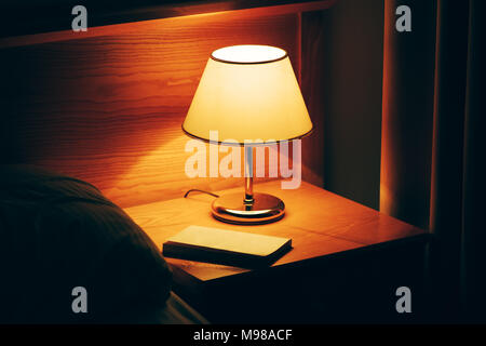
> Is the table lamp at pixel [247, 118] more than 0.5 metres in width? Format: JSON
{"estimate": false}
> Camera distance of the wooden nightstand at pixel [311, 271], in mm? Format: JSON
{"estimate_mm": 1689}
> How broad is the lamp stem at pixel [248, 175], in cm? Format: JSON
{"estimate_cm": 1.3}
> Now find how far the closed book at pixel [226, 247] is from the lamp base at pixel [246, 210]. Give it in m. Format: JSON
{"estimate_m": 0.205}
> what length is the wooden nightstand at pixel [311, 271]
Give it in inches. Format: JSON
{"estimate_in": 21.9}
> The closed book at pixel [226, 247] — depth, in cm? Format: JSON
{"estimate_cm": 166.0}
